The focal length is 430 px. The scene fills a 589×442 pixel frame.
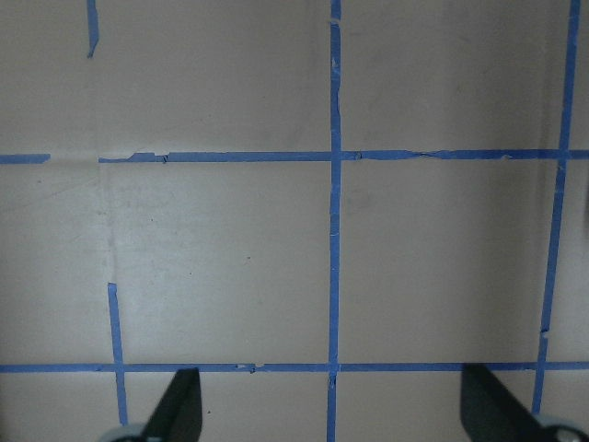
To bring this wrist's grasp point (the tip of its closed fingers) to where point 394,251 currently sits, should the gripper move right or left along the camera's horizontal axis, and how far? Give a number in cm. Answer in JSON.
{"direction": "right", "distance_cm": 9.5}

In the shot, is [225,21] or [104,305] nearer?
[225,21]

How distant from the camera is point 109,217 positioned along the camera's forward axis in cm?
46.0

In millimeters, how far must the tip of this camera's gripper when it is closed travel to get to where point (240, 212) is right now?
314

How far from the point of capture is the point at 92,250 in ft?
1.531

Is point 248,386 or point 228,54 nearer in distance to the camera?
point 228,54

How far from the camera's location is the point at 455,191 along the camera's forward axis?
1.489 feet

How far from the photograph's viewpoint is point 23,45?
0.429 m

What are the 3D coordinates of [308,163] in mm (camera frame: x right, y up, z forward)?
(13, 60, 450)

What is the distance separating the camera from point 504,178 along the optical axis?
17.77 inches

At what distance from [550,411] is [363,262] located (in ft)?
0.945

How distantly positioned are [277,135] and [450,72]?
7.34 inches

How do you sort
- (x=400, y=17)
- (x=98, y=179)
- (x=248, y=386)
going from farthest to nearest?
(x=248, y=386) > (x=98, y=179) > (x=400, y=17)

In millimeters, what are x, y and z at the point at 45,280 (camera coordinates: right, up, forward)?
(-278, -66, 473)

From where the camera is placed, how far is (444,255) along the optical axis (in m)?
0.466

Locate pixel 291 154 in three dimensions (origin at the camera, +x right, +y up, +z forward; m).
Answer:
(-0.005, 0.070, 0.448)

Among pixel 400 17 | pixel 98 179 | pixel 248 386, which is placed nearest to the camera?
pixel 400 17

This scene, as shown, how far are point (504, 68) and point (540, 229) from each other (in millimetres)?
174

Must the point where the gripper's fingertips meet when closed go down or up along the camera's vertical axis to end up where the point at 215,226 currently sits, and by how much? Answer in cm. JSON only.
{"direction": "up", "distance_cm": 5.1}

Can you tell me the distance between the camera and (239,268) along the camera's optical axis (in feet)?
1.542

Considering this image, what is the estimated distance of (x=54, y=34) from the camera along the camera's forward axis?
1.402 feet

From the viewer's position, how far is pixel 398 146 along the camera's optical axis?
0.446 metres

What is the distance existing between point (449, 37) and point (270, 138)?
20.6cm

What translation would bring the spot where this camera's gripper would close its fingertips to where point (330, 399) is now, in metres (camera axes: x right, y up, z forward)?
(0.028, -0.149, 0.337)

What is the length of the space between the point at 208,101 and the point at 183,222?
0.425 ft

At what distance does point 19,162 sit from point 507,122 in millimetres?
511

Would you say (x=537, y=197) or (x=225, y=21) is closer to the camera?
(x=225, y=21)
